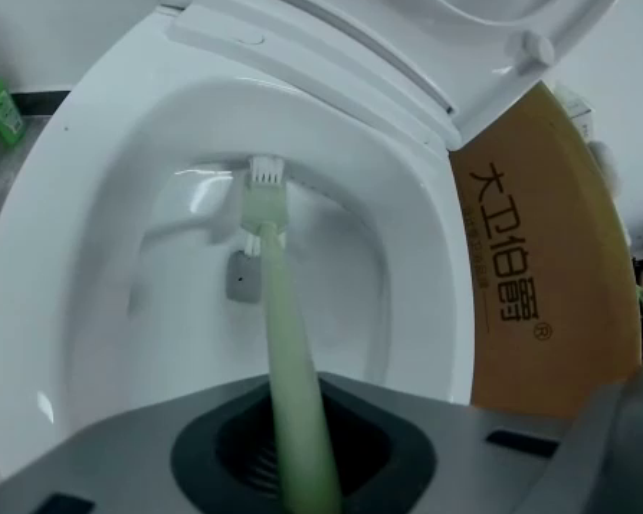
(1) What's the length of the vector from the surface at <163, 349> to the surface at <328, 222>? Report lengths in cm. Leave out the unit.
Solution: 30.4
(2) Determine whether the surface at <160, 328> is positioned farther from the camera than the surface at <239, 364>. Reply YES or NO.
Solution: NO
(3) Where along the depth axis is the surface at <104, 177>, counting from the camera? Report lengths in cm. Leave out the unit.
Solution: 6.7
(4) Give me the range from the camera to the surface at <163, 349>. Report lengths in cm. Leave out the unit.
Solution: 24.8
